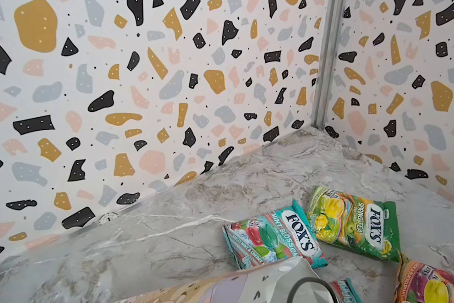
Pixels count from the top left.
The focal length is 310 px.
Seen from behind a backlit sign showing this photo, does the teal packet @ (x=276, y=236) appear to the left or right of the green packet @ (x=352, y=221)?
right
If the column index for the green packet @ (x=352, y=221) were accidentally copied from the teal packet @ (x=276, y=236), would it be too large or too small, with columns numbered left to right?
too small
